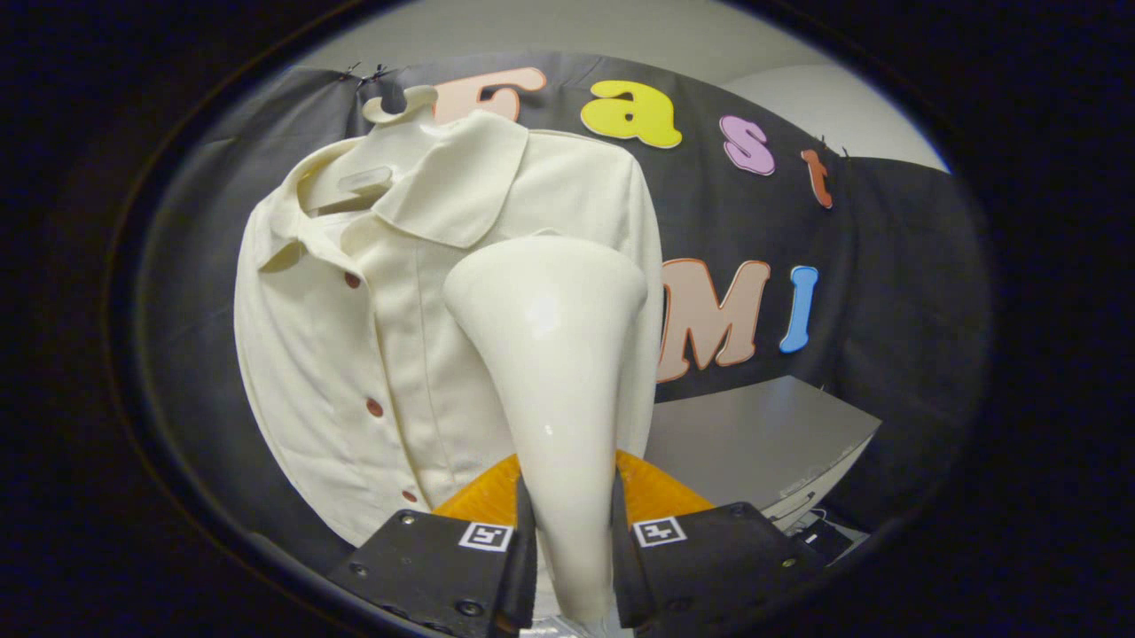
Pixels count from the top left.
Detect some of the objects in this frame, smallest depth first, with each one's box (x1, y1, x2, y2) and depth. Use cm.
1. cream button jacket: [234, 111, 663, 546]; 15.6 cm
2. orange letter: [656, 259, 771, 383]; 59.8 cm
3. blue letter: [779, 266, 818, 354]; 65.9 cm

